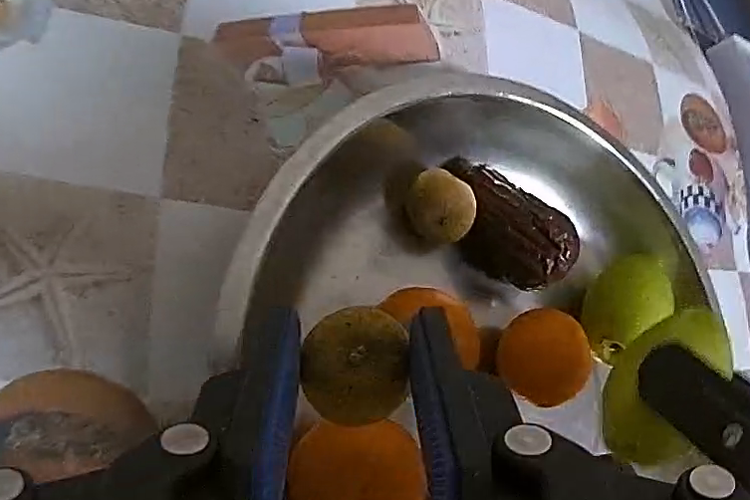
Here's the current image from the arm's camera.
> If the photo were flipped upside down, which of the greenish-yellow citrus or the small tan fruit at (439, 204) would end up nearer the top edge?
the greenish-yellow citrus
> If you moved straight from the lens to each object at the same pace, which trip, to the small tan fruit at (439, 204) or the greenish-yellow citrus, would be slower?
the small tan fruit
